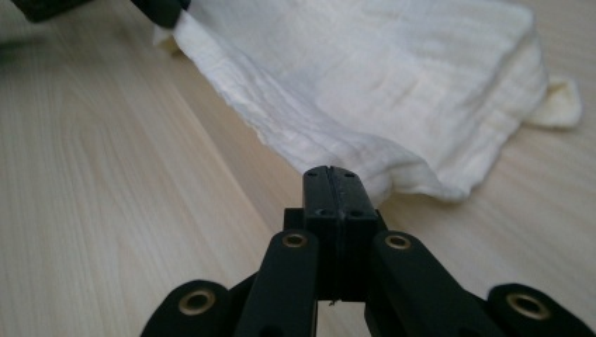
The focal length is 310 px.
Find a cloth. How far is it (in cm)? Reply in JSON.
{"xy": [385, 87], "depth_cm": 19.5}
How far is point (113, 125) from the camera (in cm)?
21.8
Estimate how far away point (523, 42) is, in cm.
16.5
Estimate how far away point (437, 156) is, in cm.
16.5
